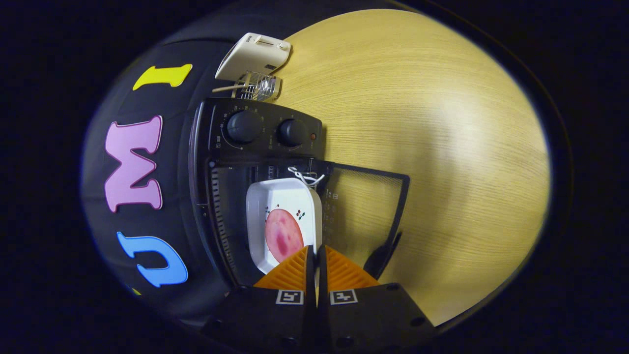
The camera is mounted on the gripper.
**the surface at (276, 276) further from lens than the surface at (423, 124)
Answer yes or no.**
No

**am i right that the counter at (443, 147) is further from camera than the surface at (384, 114)
Answer yes or no.**
No

**Who's farther from the camera here, the surface at (274, 66) or the surface at (318, 73)?**
surface at (274, 66)

**dist the open black toaster oven at (265, 132) to the surface at (274, 66)? Report lengths in centimetres. Roughly is fine.**
36

**Find which of the surface at (365, 187) and the open black toaster oven at (265, 132) lies farther from the camera.**
surface at (365, 187)

**I'd like the distance from the camera to the surface at (298, 285). Report lengths in centimetres. Roughly is fine.**
8

